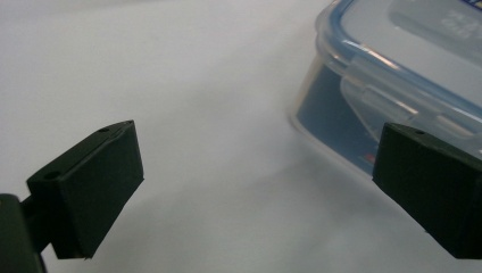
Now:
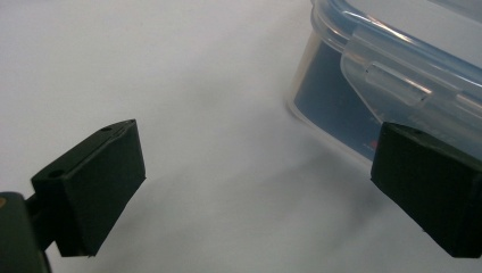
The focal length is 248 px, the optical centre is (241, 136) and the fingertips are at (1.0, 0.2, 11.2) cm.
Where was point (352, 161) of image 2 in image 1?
[347, 172]
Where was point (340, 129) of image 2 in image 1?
[338, 141]
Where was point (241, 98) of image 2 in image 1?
[247, 109]
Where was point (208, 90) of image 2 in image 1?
[216, 101]
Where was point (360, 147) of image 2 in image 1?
[356, 159]
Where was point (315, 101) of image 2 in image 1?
[316, 116]
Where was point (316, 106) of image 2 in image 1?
[317, 120]
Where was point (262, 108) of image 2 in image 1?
[265, 120]
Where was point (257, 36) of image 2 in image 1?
[264, 54]
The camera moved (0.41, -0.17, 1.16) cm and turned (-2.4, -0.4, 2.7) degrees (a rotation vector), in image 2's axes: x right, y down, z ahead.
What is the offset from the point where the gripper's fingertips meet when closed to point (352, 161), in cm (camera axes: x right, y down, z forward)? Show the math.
Match in image 1: (347, 172)
Lens distortion: small
With the camera's turn undone = (347, 172) rotated by (2.4, 0.4, -2.7) degrees = (350, 156)
Disparity in y = 156 − 161 = -5 px, too small to triangulate
Depth ≈ 12.8 cm
Right of the camera = (x − centre x) × depth / focal length = (352 − 241) × 12.8 / 248 = 5.7 cm
Down from the camera = (y − centre y) × depth / focal length = (161 − 136) × 12.8 / 248 = 1.3 cm
Offset = (right, down, depth) − fingertips = (5.7, 1.3, 12.8) − (1.0, 0.2, 11.2) = (4.7, 1.1, 1.6) cm
Would closing now pinch that exact spot? maybe
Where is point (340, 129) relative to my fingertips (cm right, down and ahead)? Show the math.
Match in image 1: (338, 141)
Lens distortion: small
With the camera's turn undone = (338, 141) rotated by (2.4, 0.4, -2.7) degrees = (340, 126)
Disparity in y = 126 − 129 = -3 px, too small to triangulate
Depth ≈ 12.2 cm
Right of the camera = (x − centre x) × depth / focal length = (340 − 241) × 12.2 / 248 = 4.9 cm
Down from the camera = (y − centre y) × depth / focal length = (129 − 136) × 12.2 / 248 = -0.3 cm
Offset = (right, down, depth) − fingertips = (4.9, -0.3, 12.2) − (1.0, 0.2, 11.2) = (3.9, -0.5, 1.0) cm
Would closing now pinch that exact spot? maybe
